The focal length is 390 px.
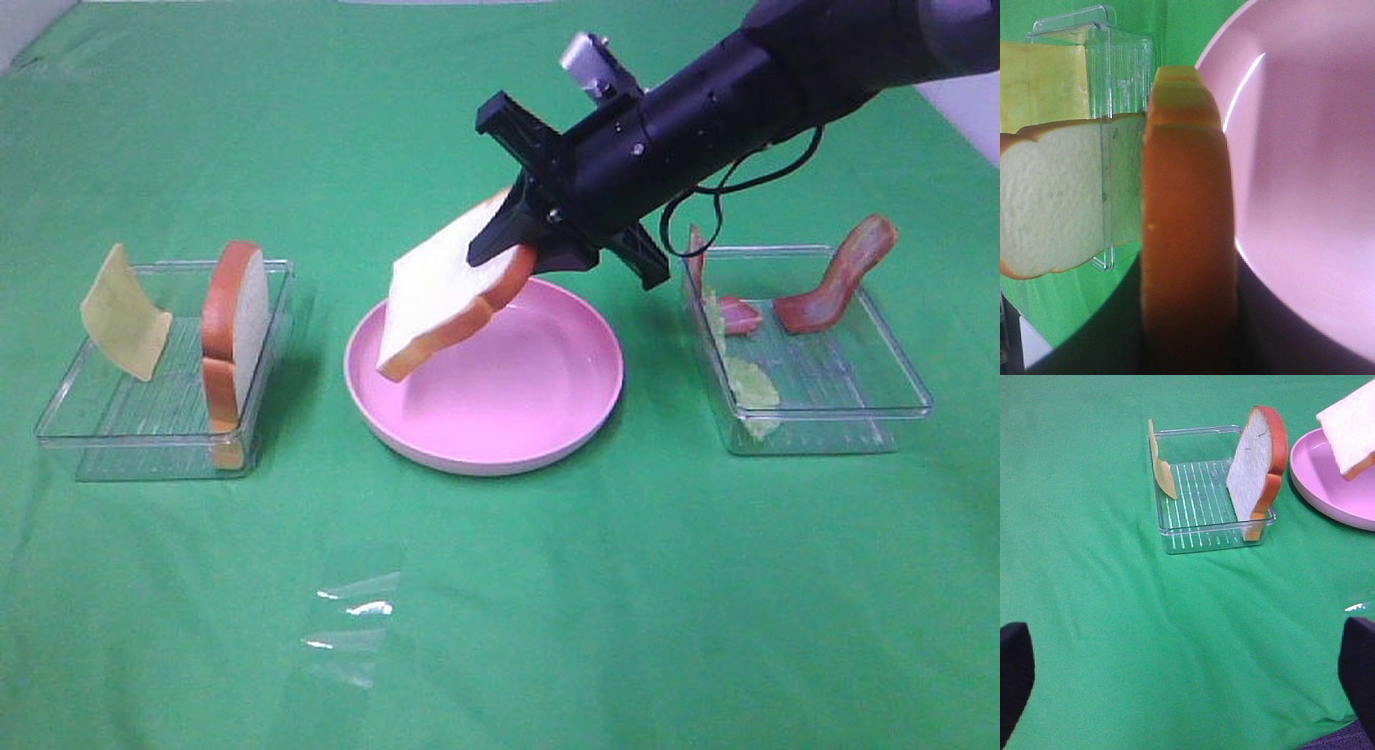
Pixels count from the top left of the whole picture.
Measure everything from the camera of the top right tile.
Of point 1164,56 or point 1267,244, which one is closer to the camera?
point 1267,244

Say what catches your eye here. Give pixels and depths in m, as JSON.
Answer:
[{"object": "plate", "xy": [1335, 156], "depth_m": 0.200}]

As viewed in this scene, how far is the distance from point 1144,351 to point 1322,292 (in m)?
0.16

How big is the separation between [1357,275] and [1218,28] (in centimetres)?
16.6

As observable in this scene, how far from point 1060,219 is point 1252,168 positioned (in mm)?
128

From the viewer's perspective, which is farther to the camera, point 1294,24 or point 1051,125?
point 1051,125

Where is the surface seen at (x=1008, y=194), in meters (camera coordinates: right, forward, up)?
(-0.104, 0.225, -0.004)

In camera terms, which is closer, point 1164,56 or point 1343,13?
point 1343,13

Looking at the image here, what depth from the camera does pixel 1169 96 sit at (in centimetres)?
9.4

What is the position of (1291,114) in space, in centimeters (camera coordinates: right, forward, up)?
(5.6, 21.1, 3.9)

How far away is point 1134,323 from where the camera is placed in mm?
76

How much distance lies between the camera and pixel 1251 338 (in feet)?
0.25

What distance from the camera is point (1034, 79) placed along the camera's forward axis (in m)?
0.35

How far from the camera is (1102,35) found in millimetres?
258

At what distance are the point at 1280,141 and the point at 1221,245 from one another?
155mm

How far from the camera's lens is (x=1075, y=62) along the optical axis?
364 millimetres

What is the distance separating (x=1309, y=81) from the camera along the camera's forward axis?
0.20 m

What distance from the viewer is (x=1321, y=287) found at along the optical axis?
0.702 feet
